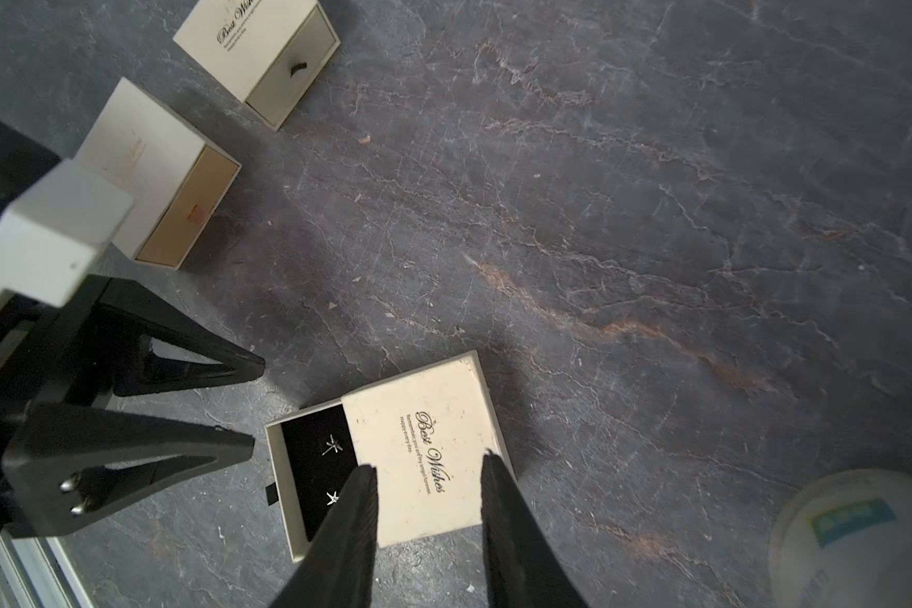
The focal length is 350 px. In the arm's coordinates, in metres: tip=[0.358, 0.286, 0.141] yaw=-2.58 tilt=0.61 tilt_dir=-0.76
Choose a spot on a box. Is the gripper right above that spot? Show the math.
Box: pixel (416, 424)
Going straight down, the gripper lands at: (456, 420)
Offset right in the image ≈ -0.022 m
Offset up in the image ≈ -0.003 m
Image right, in the arm's axes = (cos(yaw), sin(yaw)) = (cos(-2.58), sin(-2.58)) = (-0.846, -0.533)
Image up, in the arm's axes = (-sin(yaw), cos(yaw)) = (0.533, -0.846)
Move = offset right · image right + offset up · image up = -0.022 · (-0.846, -0.533) + (-0.003) · (0.533, -0.846) = (0.017, 0.014) m
New position = tip + move = (0.358, 0.286) + (0.017, 0.014) = (0.375, 0.300) m
Distance to move = √(0.017² + 0.014²) = 0.022 m
Lined up (within 0.02 m)? 0.022 ≥ 0.02, so no
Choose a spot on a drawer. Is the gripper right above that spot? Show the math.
Drawer: pixel (294, 71)
Going straight down, the gripper lands at: (456, 420)
Offset right in the image ≈ -0.111 m
Offset up in the image ≈ 0.212 m
Image right, in the arm's axes = (cos(yaw), sin(yaw)) = (cos(-2.58), sin(-2.58)) = (-0.846, -0.533)
Image up, in the arm's axes = (-sin(yaw), cos(yaw)) = (0.533, -0.846)
Move = offset right · image right + offset up · image up = -0.111 · (-0.846, -0.533) + 0.212 · (0.533, -0.846) = (0.207, -0.120) m
New position = tip + move = (0.358, 0.286) + (0.207, -0.120) = (0.565, 0.166) m
Distance to move = √(0.207² + (-0.120)²) = 0.239 m
Lined up (within 0.02 m)? 0.239 ≥ 0.02, so no
